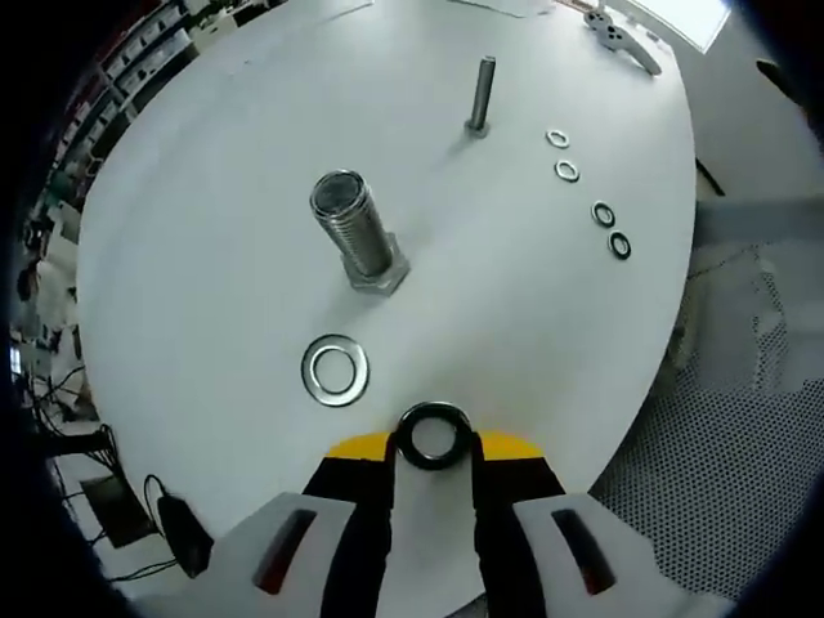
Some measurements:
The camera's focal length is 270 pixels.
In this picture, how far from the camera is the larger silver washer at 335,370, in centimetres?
Measured from the camera, the larger silver washer at 335,370 is 12.8 centimetres away.
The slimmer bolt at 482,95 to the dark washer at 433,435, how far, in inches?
The slimmer bolt at 482,95 and the dark washer at 433,435 sit about 7.4 inches from each other.
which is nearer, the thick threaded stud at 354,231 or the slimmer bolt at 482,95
Between the thick threaded stud at 354,231 and the slimmer bolt at 482,95, the one more in the foreground is the thick threaded stud.
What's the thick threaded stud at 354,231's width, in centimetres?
The span of the thick threaded stud at 354,231 from edge to edge is 1.8 centimetres.
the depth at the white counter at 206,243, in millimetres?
The z-distance from the camera to the white counter at 206,243 is 141 millimetres.
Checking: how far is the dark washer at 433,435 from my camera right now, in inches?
The dark washer at 433,435 sits 4.8 inches from the camera.
